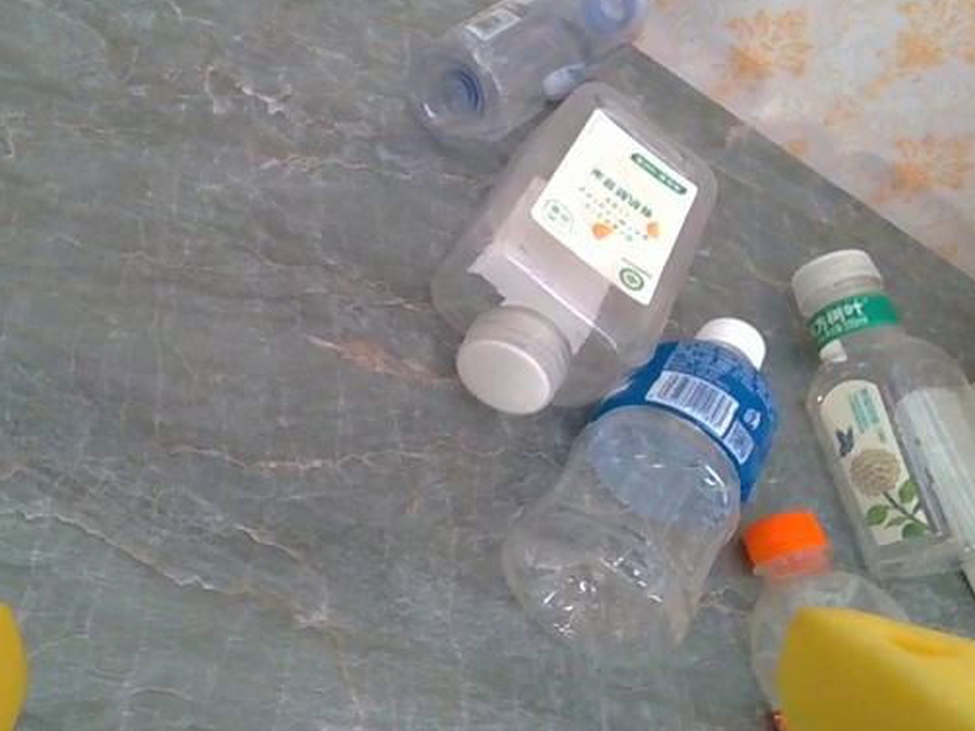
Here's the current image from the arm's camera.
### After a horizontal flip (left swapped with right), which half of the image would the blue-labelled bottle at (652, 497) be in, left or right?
Left.

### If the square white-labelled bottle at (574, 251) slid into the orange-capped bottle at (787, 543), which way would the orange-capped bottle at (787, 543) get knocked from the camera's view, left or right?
Right.

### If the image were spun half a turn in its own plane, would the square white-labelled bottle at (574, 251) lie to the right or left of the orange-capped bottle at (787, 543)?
Right.

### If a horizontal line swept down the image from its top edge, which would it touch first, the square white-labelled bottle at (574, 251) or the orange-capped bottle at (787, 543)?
The square white-labelled bottle.

